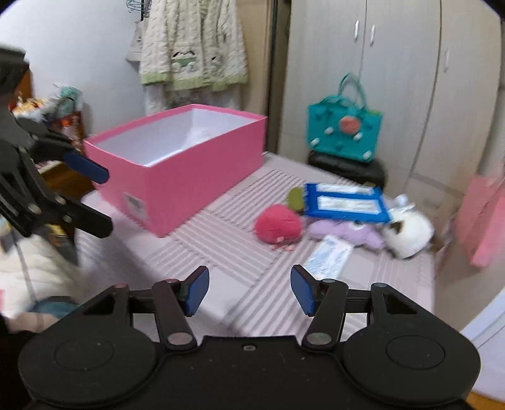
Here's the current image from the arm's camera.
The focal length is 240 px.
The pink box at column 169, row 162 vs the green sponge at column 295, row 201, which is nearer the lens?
the pink box
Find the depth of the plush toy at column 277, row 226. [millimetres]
301 mm
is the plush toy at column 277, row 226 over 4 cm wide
yes
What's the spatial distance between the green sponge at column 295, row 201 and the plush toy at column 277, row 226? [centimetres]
7.9 cm
